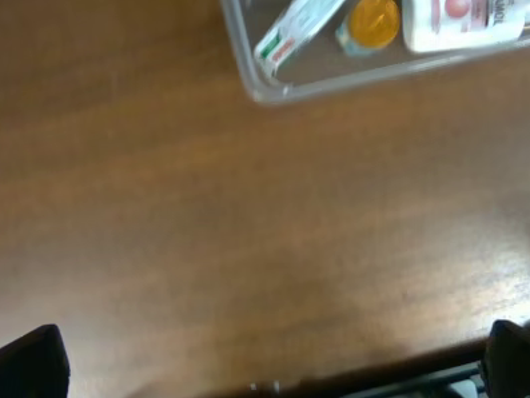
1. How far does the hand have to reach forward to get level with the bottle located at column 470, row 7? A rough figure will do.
approximately 0.31 m
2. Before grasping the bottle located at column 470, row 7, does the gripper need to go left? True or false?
false
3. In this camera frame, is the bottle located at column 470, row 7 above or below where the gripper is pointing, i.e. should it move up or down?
up
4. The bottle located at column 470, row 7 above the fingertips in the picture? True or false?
true
